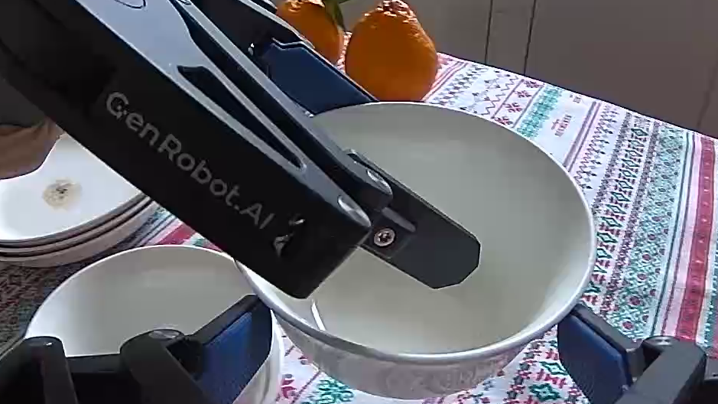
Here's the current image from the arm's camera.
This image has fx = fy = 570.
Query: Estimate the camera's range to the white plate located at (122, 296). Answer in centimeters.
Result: Roughly 23.8 centimeters
